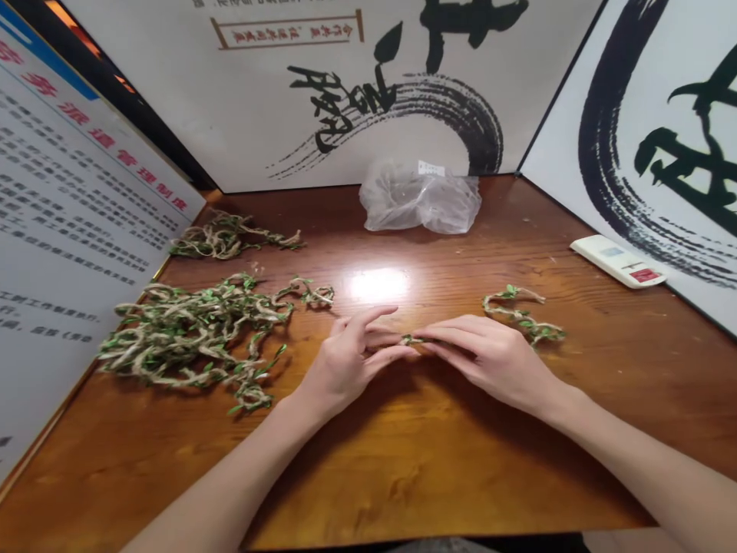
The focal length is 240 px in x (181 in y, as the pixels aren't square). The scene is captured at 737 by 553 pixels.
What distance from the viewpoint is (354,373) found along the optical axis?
214 mm

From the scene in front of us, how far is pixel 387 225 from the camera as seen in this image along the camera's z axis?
17.00 inches

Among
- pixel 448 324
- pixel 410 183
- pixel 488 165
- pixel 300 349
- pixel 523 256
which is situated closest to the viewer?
pixel 448 324

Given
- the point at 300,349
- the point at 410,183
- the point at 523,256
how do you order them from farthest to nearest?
the point at 410,183 > the point at 523,256 > the point at 300,349

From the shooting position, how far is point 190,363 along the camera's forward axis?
1.017 ft

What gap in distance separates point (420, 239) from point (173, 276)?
0.422 meters

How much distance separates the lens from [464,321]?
23.7 cm

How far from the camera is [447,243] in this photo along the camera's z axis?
0.405 metres

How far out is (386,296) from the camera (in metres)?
0.342

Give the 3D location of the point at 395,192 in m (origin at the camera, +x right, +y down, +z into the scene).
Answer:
(0.051, -0.207, 0.444)

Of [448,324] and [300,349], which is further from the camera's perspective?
[300,349]

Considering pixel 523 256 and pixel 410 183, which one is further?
pixel 410 183

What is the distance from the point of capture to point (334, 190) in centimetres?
54.9

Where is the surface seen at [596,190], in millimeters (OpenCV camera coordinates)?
(381, -191, 373)

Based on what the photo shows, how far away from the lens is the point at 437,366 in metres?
0.272

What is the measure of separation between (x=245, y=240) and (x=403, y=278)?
30.7 cm

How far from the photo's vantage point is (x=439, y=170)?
1.288 feet

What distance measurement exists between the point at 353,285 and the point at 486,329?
0.668ft

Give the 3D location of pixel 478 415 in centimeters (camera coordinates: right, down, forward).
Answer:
(11.3, 18.8, 23.9)

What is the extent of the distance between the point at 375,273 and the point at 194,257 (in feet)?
1.079

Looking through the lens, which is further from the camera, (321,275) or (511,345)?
(321,275)

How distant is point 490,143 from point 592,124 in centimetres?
17.1

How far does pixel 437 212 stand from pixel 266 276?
1.016 ft
